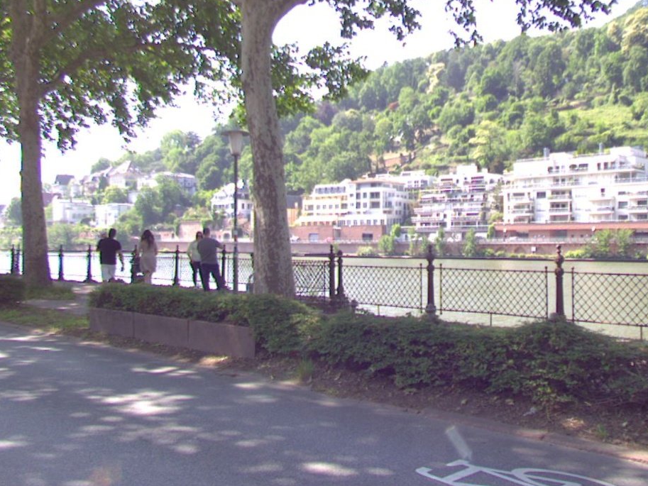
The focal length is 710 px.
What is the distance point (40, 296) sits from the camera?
18972mm

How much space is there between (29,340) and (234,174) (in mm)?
5424

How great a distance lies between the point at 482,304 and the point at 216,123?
17.0 meters

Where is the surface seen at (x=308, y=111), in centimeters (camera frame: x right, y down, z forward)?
(-46, -417, 2303)

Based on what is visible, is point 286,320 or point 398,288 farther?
point 398,288

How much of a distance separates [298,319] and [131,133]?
25.1 meters

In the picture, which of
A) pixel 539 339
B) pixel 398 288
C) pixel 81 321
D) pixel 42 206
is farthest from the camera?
pixel 42 206

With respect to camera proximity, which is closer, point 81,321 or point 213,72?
point 81,321

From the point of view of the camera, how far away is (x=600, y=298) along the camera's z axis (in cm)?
979

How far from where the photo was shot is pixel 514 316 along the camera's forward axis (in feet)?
35.7

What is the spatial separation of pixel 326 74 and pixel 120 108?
10.4 meters

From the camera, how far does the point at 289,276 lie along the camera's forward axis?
38.9 ft

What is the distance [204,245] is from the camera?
690 inches

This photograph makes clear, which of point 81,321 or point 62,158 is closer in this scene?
point 81,321

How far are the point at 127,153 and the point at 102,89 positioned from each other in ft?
9.31

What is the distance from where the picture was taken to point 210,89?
25783 millimetres

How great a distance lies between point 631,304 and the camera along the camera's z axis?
947 cm

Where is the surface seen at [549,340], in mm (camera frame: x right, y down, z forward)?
(3269, 1366, 10004)

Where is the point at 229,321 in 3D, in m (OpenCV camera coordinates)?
(-1.20, 0.98, 9.41)

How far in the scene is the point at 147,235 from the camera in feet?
61.2

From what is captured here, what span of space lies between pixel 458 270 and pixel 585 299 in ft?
7.78

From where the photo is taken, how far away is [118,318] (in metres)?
11.4

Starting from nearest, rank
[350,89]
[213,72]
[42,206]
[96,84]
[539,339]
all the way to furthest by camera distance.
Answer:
[539,339] < [42,206] < [350,89] < [213,72] < [96,84]
